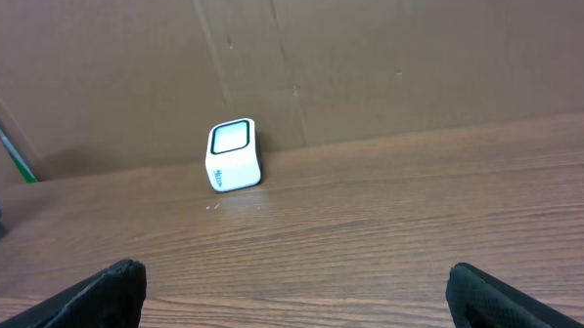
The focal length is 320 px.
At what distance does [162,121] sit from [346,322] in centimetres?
60.1

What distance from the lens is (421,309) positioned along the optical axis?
0.890ft

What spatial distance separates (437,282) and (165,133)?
636 mm

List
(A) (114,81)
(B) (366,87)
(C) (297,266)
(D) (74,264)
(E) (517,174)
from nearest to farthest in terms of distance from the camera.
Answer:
(C) (297,266) → (E) (517,174) → (D) (74,264) → (B) (366,87) → (A) (114,81)

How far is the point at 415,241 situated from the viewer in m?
0.343

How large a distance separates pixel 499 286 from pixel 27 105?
3.386 ft

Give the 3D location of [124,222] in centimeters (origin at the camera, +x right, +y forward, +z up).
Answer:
(-28.8, 55.1, -10.0)

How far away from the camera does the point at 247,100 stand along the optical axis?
2.096ft

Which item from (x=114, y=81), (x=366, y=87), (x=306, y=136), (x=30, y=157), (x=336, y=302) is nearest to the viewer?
(x=336, y=302)

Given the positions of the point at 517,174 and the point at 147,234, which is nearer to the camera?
the point at 517,174

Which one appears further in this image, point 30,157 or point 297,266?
point 30,157

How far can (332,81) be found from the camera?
1.906 feet

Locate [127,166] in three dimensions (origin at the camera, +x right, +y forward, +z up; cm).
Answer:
(-41.7, 81.0, -0.6)

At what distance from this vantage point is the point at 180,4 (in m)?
0.579

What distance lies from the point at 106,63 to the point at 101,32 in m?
0.064

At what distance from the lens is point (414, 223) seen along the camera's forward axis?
368mm

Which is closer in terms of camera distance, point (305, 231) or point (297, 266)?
point (297, 266)

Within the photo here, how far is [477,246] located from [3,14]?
0.976 meters

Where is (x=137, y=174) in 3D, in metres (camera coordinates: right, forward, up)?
(-0.361, 0.746, -0.024)

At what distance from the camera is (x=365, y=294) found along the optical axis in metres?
0.299

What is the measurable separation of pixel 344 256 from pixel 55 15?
74.9 cm

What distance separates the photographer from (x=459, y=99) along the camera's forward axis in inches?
21.34

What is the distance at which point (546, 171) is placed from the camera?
1.284 feet
